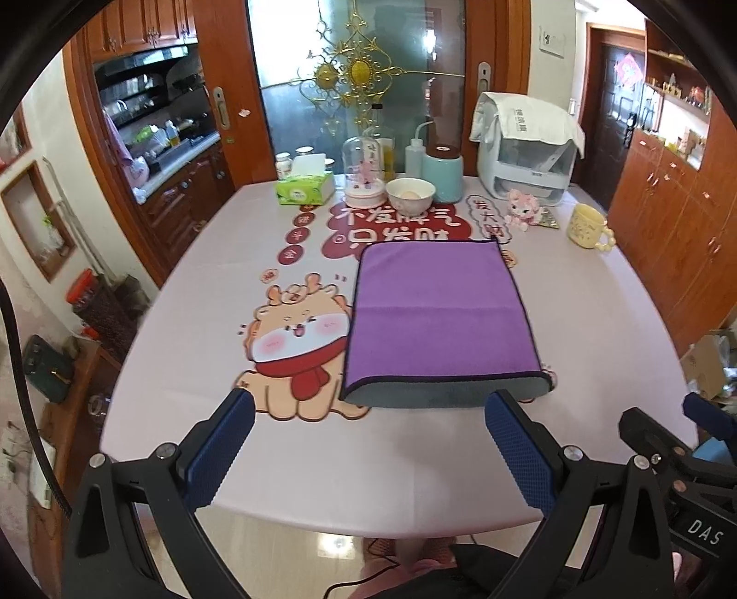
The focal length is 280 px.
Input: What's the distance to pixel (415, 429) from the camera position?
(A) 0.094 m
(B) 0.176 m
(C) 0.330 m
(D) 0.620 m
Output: C
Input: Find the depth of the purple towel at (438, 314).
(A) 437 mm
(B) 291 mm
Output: A
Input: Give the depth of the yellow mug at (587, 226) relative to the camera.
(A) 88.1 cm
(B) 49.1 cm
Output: B
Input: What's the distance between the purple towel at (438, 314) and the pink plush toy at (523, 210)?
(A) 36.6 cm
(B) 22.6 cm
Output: A
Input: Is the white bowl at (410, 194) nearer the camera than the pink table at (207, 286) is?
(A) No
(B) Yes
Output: A
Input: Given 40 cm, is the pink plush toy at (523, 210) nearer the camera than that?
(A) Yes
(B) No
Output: B
